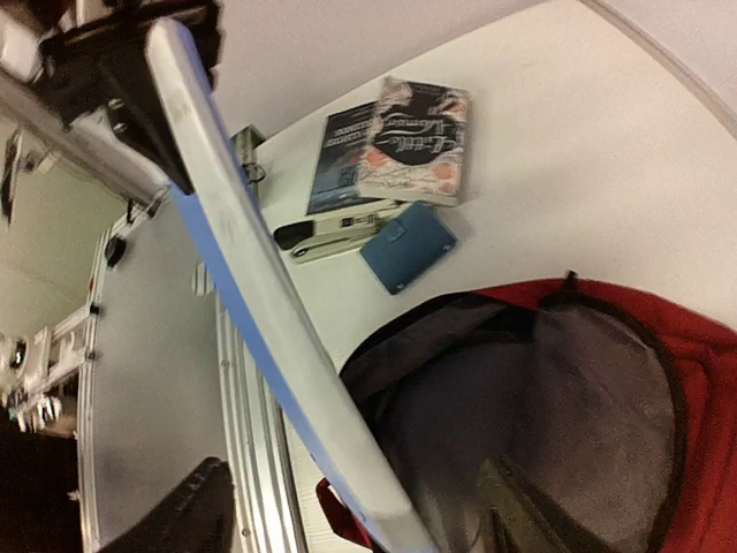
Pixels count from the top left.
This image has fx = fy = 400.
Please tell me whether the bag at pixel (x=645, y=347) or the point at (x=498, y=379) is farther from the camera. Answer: The point at (x=498, y=379).
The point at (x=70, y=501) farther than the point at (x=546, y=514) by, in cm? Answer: 67.3 cm.
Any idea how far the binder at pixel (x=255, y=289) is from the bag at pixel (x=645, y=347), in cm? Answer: 33.0 cm.
